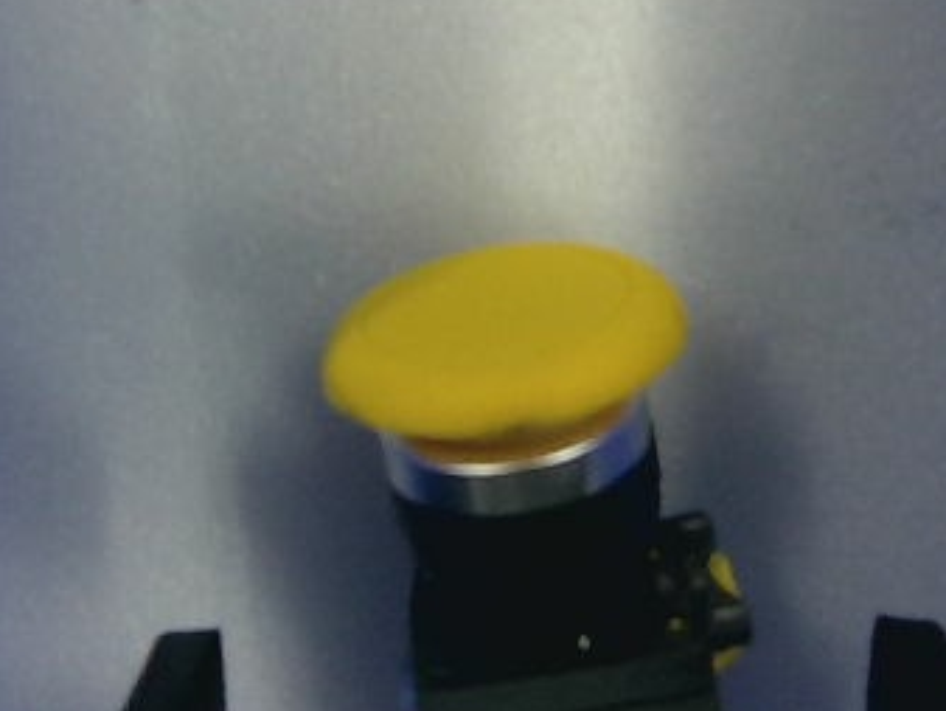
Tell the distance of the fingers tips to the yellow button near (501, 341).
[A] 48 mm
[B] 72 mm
A

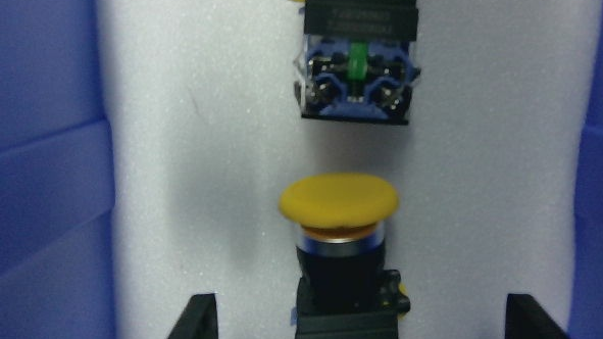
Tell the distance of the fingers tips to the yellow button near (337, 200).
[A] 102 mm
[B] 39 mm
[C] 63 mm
B

